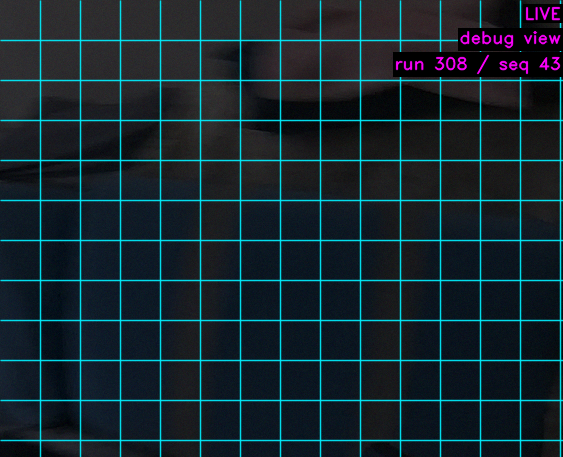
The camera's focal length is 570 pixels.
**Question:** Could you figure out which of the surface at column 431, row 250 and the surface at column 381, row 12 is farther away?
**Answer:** surface at column 381, row 12

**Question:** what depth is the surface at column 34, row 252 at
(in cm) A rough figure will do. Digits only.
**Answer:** 71

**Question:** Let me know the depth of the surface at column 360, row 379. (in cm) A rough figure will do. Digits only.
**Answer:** 59

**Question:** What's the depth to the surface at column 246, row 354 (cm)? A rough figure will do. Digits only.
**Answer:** 62

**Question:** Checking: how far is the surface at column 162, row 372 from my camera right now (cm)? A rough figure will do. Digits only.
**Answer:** 66

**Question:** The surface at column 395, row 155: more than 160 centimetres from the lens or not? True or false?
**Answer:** False

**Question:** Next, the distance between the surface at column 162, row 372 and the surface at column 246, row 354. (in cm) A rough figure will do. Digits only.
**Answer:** 11

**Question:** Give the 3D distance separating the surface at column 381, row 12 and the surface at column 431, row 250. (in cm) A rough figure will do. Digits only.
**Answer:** 37

